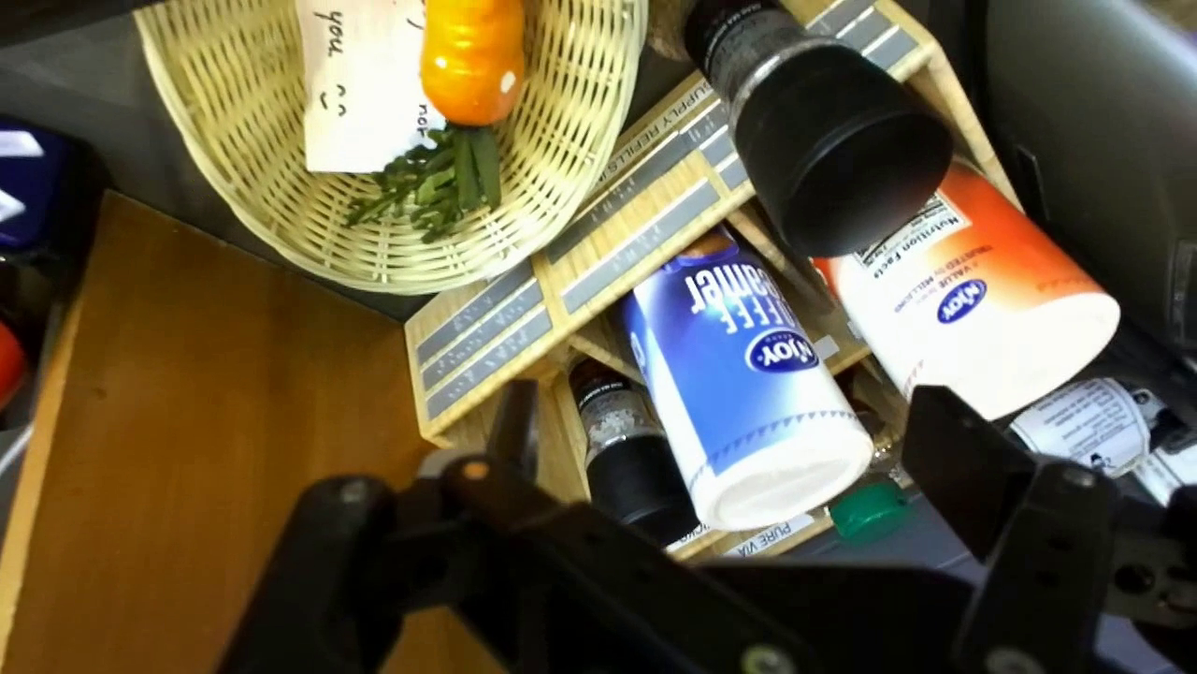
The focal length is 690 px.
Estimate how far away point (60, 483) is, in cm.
21.8
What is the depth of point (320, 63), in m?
0.276
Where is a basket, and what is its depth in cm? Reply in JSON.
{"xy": [571, 188], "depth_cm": 31.3}
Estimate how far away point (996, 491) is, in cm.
12.7
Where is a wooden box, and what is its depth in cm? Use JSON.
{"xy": [646, 207], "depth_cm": 32.7}
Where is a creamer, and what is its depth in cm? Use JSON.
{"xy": [748, 383], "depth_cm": 27.6}
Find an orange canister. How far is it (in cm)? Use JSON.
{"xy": [991, 300], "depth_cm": 23.6}
